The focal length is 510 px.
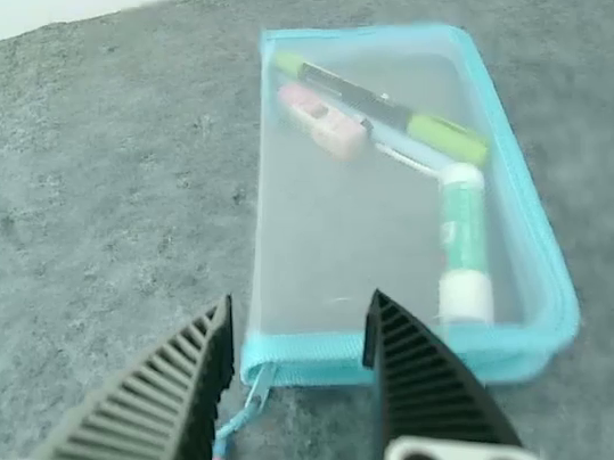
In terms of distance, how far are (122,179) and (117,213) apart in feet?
0.07

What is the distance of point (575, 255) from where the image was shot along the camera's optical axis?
0.21 metres

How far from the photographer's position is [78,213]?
24.5 centimetres

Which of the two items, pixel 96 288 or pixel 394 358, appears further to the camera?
pixel 96 288

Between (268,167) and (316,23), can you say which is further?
(316,23)

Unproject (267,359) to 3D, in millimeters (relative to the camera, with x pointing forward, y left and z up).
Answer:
(160, 12, -40)

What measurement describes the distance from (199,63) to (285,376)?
19.6 cm

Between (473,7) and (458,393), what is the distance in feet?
0.86

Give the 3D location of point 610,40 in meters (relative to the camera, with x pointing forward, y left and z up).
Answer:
(0.269, -0.154, 0.097)

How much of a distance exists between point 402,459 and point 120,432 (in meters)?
0.04

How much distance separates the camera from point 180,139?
26.4 cm

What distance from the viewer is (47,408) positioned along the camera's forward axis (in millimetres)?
196

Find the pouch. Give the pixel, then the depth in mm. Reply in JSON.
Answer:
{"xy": [354, 236], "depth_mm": 216}

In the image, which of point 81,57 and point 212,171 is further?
point 81,57

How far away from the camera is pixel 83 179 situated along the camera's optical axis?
0.26 meters

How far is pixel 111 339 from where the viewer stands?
0.21 m

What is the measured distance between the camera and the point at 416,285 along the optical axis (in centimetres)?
20.0

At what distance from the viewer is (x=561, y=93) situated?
0.26 m
